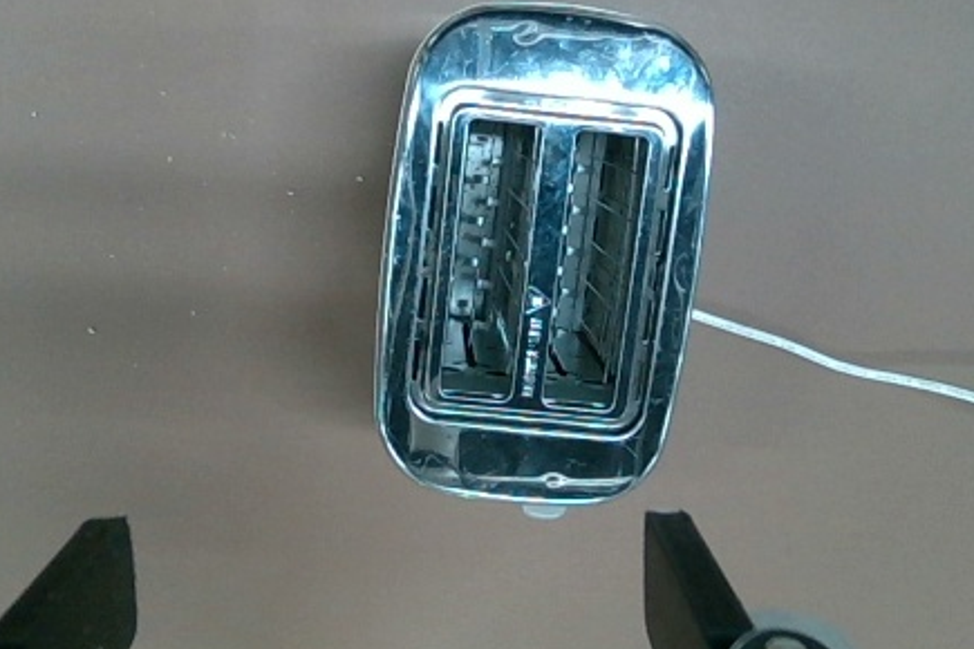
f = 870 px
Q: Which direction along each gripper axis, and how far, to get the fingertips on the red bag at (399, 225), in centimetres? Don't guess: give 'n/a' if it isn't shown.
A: n/a
Q: Point to a chrome-topped toaster, then give the depth in centimetres. Don't guess: give 'n/a' if it isn't shown.
A: (540, 269), 42.6 cm
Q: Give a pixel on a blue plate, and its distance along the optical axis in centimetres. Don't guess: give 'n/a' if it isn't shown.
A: n/a
